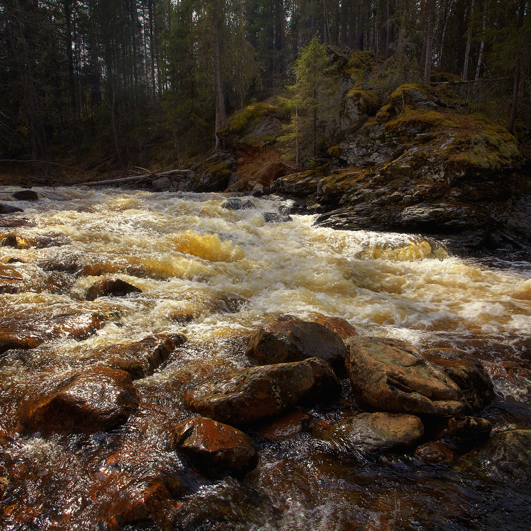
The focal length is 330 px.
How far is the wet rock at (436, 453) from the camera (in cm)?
290.0
